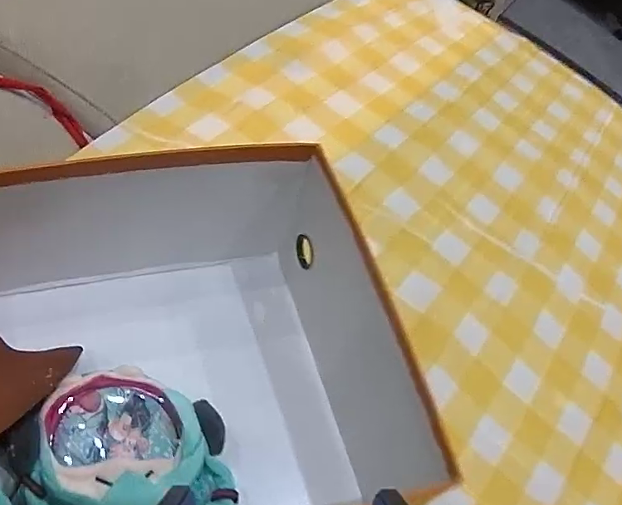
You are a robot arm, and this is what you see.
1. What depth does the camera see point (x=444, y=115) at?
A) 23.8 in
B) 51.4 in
A)
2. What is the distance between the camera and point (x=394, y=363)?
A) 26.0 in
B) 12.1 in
B)
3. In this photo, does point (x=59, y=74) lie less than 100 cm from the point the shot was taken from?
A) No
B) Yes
B)
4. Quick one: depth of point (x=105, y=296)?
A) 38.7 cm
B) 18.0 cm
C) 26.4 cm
A)
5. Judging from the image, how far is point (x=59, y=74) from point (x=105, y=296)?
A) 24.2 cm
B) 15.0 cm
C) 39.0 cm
A)
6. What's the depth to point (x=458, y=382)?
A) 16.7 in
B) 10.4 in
A)
